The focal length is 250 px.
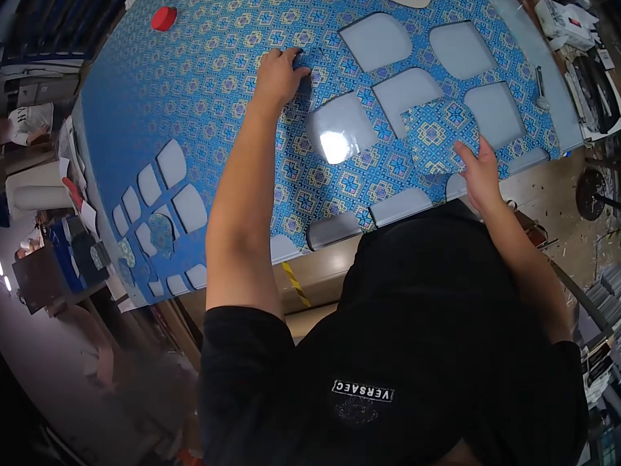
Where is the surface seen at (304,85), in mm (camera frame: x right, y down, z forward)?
(-14, -300, 447)

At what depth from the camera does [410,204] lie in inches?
18.28

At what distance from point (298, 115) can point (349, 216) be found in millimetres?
235

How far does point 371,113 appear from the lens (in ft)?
1.393

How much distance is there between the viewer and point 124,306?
111.4 cm

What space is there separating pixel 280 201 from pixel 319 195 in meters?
0.092

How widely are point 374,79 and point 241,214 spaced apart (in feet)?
1.157

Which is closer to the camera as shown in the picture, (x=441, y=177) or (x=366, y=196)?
(x=441, y=177)

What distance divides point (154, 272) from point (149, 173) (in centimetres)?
38.5

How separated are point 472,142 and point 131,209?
1.050 meters

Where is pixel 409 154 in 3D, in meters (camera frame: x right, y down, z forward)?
(0.186, -0.148, 0.428)

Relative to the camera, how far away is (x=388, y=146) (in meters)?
0.438

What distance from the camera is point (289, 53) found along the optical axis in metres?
0.372

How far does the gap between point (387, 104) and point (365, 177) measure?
0.154m

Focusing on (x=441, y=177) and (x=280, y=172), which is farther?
(x=280, y=172)

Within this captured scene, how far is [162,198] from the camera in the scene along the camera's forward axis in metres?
0.678

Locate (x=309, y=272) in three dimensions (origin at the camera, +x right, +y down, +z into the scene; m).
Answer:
(-0.005, 0.265, 1.688)

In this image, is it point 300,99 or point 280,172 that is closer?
point 300,99

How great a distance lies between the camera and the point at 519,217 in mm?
1034

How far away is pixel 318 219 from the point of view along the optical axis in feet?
1.755

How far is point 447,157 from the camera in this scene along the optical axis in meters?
0.387
